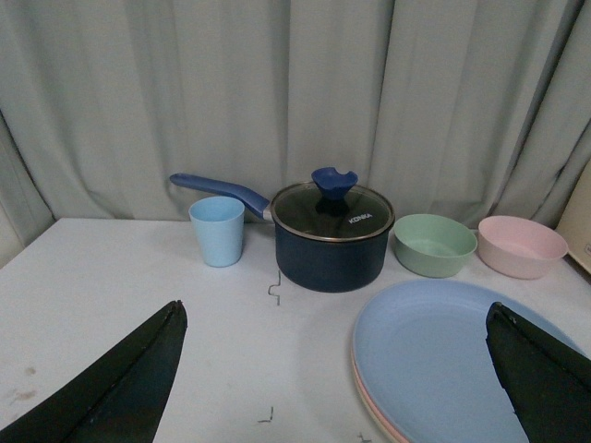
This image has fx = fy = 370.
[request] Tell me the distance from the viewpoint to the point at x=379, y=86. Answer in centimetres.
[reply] About 50.4 cm from the camera.
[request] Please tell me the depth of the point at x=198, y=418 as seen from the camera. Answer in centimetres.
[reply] Maybe 34.4 cm.
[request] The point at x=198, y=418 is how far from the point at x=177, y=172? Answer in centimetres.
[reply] I'd say 37.5 cm.
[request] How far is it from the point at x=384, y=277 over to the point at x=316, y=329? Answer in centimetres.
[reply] 14.6 cm
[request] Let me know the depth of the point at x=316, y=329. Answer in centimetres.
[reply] 44.4 cm, roughly.
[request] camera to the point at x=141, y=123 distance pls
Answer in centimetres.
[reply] The point at x=141, y=123 sits about 52.8 cm away.
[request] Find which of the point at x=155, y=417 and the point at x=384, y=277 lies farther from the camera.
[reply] The point at x=384, y=277.
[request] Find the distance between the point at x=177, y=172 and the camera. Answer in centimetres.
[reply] About 58.8 cm.
